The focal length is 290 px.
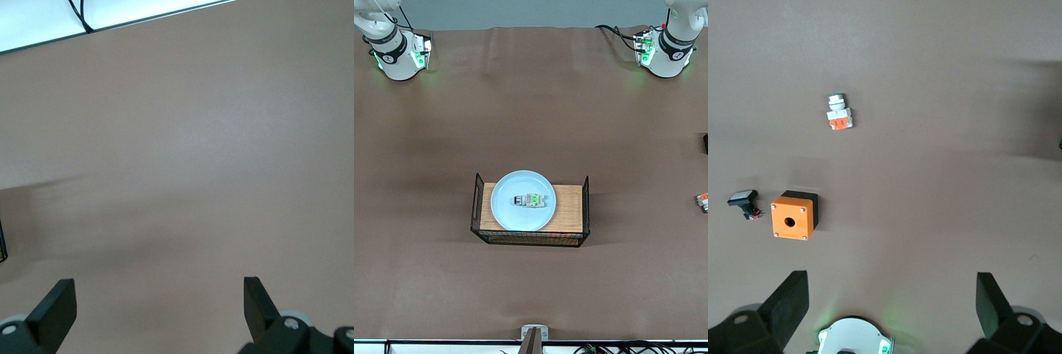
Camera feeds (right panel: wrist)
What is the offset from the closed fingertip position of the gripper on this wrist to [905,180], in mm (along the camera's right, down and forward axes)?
(38, -57, 421)

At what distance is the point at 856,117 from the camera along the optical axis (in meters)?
0.55

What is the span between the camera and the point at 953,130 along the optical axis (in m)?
0.54

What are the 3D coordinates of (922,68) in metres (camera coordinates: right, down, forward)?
(0.068, -0.193, 0.503)

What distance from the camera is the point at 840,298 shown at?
2.372 feet

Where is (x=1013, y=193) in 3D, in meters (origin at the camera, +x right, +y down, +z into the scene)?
(0.262, 0.034, 0.564)

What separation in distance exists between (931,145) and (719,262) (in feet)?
1.93

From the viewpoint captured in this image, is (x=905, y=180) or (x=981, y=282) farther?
(x=905, y=180)

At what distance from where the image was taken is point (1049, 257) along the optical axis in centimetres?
60.6

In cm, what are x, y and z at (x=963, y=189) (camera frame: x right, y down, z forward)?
(16.1, 2.5, 57.5)

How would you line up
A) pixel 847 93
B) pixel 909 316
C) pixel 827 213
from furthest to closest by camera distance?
1. pixel 909 316
2. pixel 827 213
3. pixel 847 93

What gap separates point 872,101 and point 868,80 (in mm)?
37

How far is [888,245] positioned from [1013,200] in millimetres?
289

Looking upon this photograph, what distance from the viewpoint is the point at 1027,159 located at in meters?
0.54

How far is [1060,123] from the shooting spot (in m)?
0.50

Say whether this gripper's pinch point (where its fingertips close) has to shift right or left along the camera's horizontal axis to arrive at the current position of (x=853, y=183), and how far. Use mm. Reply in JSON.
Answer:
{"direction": "left", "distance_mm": 68}

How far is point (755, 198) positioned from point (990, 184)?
501 millimetres

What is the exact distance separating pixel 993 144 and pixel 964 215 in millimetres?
163

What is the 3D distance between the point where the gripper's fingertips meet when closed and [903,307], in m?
0.61

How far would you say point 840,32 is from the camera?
501mm

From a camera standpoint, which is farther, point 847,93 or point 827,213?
point 827,213

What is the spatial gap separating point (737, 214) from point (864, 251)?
11.67 inches

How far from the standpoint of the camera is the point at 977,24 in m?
0.47

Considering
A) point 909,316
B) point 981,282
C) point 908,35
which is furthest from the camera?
point 909,316

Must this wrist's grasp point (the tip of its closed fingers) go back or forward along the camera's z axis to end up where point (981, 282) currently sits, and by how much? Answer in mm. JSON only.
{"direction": "back", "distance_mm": 28}

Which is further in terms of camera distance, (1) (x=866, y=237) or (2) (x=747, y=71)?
(1) (x=866, y=237)

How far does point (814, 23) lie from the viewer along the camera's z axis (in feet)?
1.65
